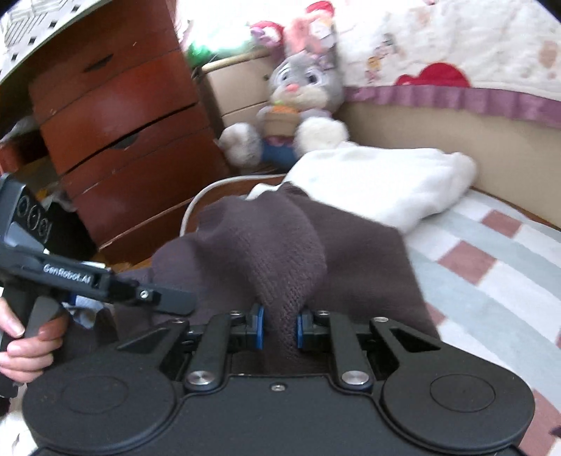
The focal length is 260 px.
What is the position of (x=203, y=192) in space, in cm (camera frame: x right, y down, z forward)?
(-16.8, -11.3, 58.1)

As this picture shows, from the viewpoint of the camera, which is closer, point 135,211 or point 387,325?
point 387,325

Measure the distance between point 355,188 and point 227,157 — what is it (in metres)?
0.436

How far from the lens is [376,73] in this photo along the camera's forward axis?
521 millimetres

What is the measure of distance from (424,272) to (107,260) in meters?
0.694

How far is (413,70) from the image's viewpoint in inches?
16.44

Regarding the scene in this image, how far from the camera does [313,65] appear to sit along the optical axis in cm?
61.5

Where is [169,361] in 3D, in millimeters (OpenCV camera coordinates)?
(-31, 35, 65)

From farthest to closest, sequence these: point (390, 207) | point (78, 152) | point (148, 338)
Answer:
point (78, 152)
point (390, 207)
point (148, 338)

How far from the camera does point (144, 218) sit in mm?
585

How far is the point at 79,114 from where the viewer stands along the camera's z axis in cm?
39.6

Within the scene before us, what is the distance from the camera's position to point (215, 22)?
0.632 metres

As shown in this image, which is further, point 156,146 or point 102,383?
point 156,146

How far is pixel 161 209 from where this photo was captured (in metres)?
0.596

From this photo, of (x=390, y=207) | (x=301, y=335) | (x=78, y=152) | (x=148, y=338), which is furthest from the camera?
(x=78, y=152)

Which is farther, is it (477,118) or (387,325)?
(477,118)

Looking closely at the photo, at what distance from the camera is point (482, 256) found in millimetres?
279

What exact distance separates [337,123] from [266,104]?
1.036 ft

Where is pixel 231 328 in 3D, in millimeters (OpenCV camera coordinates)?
(-17, 32, 92)

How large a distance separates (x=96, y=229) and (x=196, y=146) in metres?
0.323

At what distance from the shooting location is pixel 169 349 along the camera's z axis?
2.67 inches

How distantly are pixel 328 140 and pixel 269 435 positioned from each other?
23.88 inches

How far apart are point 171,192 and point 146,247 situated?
0.521 ft
